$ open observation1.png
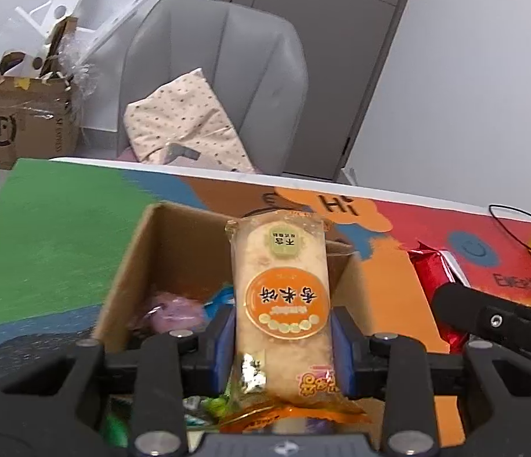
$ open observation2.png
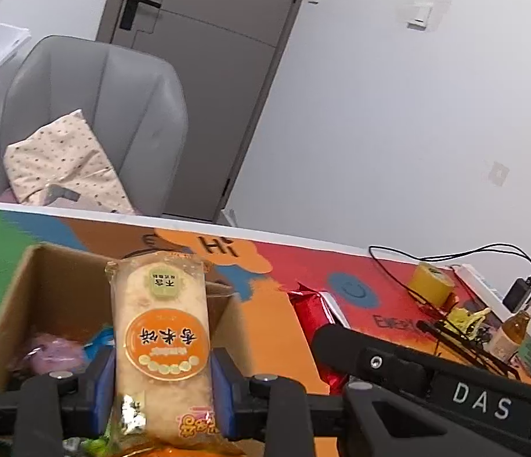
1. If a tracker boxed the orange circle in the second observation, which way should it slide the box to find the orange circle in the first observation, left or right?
right
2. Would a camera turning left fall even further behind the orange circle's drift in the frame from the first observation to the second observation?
no
